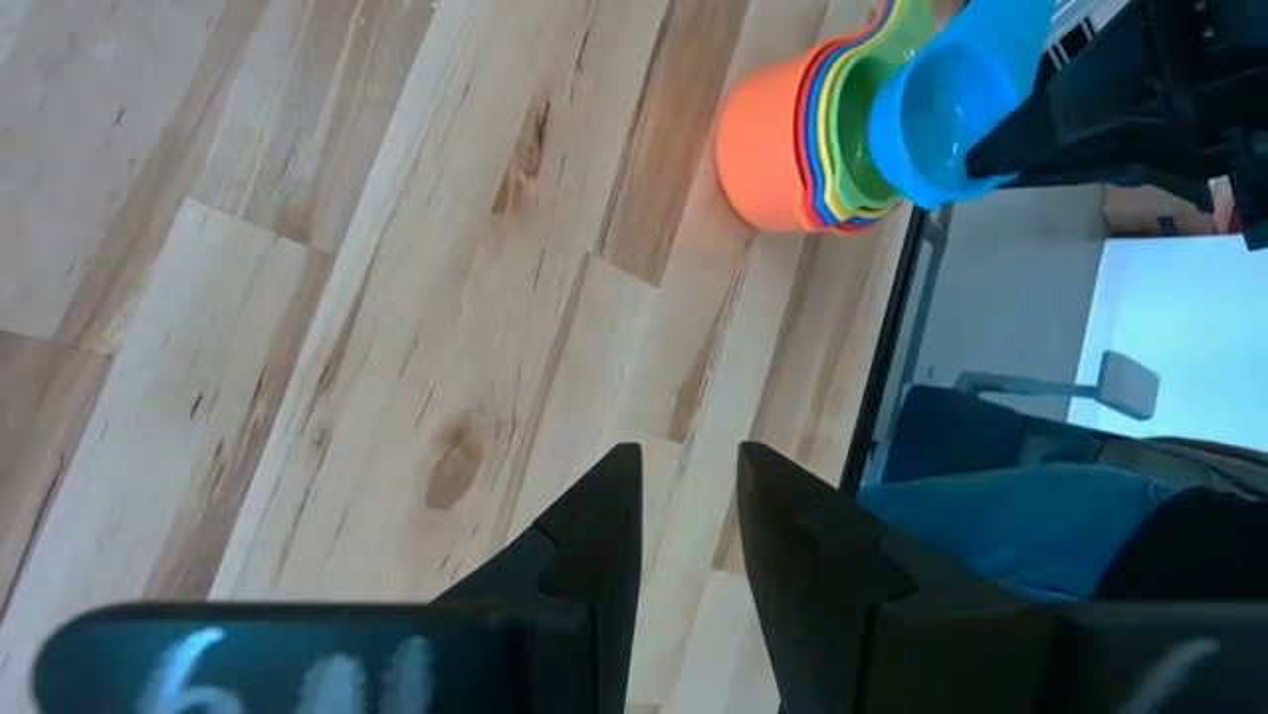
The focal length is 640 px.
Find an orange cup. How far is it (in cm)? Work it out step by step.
Pixel: (755, 149)
Opposite edges: (759, 226), (766, 68)
Size in pixels = √((766 − 759)² + (226 − 68)²) = 158 px
Real size ≈ 7.1 cm
Distance from the camera = focal length × real size ÷ size in pixels = 640 × 7.1 ÷ 158 = 28.8 cm
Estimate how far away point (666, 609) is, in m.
0.32
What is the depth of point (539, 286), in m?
0.26
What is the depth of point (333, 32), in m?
0.20
